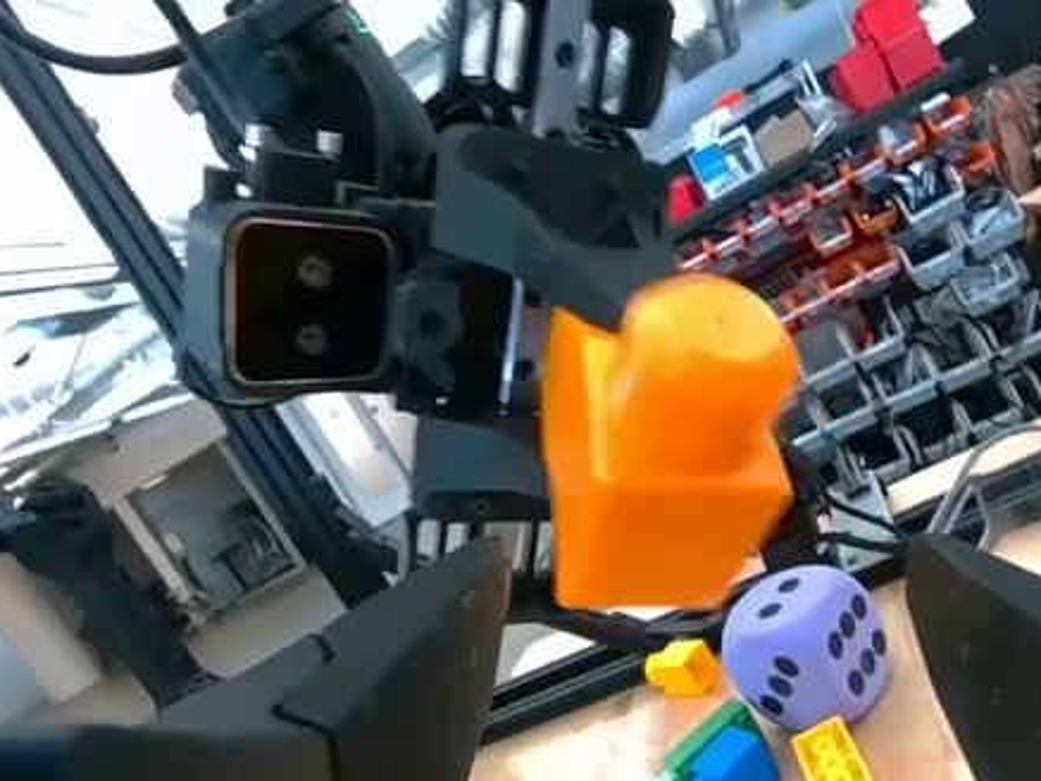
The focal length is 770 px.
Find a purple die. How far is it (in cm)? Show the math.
Location: (803, 639)
Opposite edges: (727, 668), (882, 629)
Size in pixels = √((882 - 727)² + (668 - 629)²) = 160 px
Physical size ≈ 10.4 cm
Distance from the camera = focal length × physical size / size in pixels = 770 × 10.4 / 160 = 50.0 cm
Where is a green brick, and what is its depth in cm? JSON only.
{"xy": [730, 715], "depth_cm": 50.0}
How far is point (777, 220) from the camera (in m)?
2.14
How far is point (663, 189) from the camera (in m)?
0.20
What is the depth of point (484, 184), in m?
0.18
